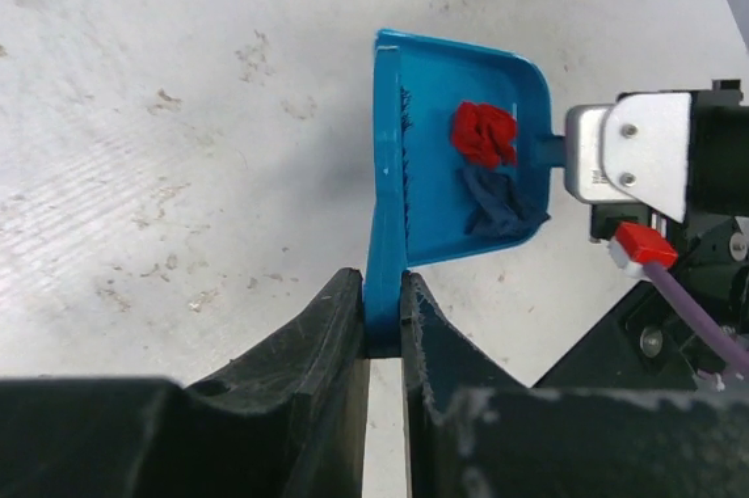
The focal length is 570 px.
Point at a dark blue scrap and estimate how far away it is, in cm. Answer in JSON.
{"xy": [508, 216], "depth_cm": 33.9}
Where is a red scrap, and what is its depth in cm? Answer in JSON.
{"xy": [484, 125], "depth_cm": 33.0}
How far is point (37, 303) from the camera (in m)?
0.339
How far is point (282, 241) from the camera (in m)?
0.406
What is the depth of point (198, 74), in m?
0.384
